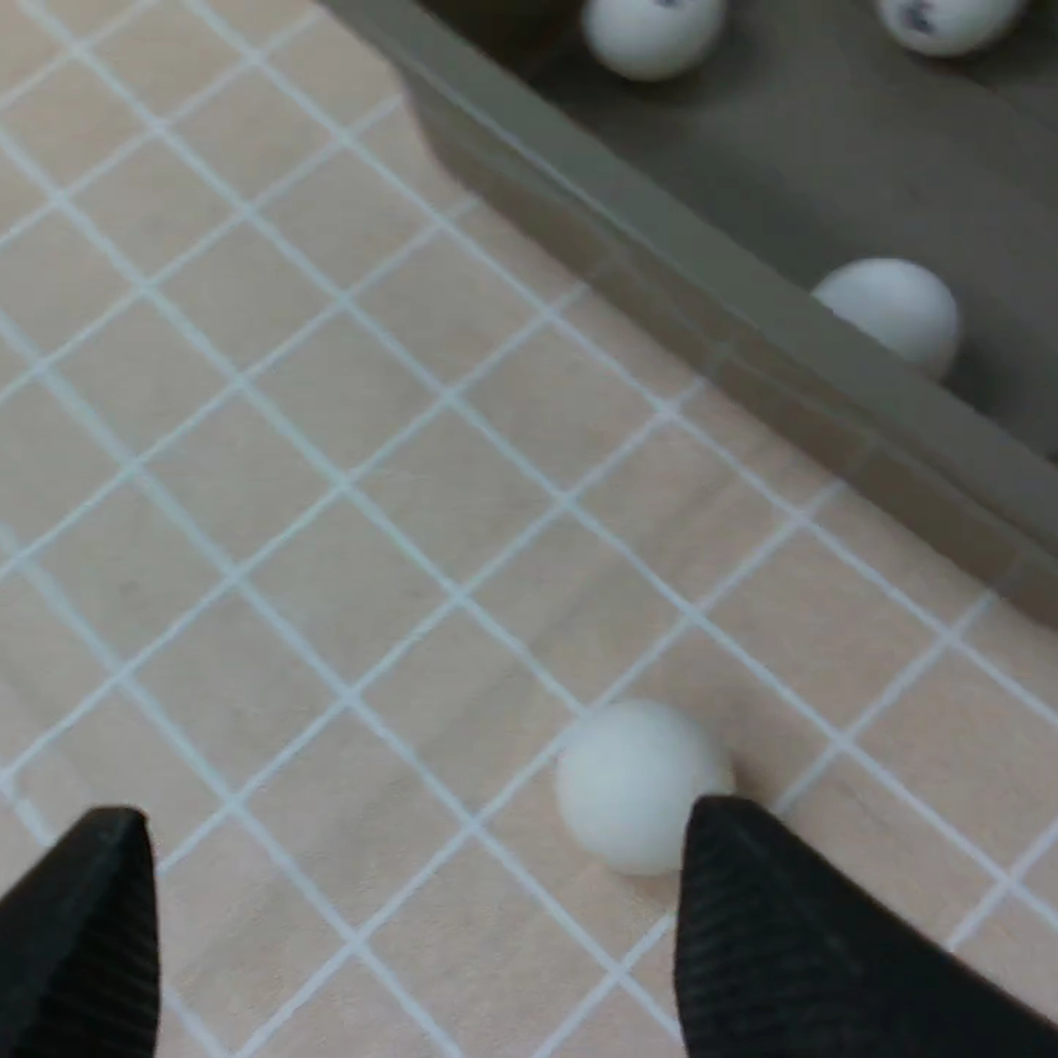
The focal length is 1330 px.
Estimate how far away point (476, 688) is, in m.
0.354
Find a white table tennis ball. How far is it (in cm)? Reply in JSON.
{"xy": [877, 291], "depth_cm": 34.3}
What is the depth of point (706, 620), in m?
0.353
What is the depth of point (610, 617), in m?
0.357
